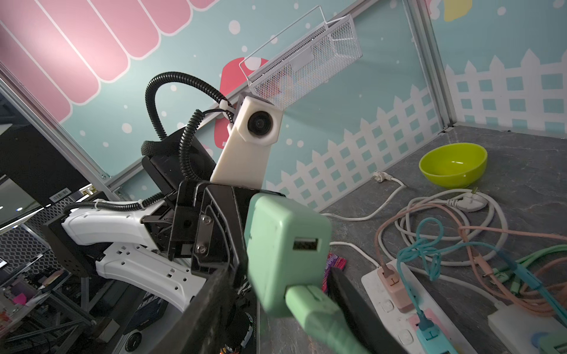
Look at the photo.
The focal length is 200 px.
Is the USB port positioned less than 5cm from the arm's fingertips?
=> yes
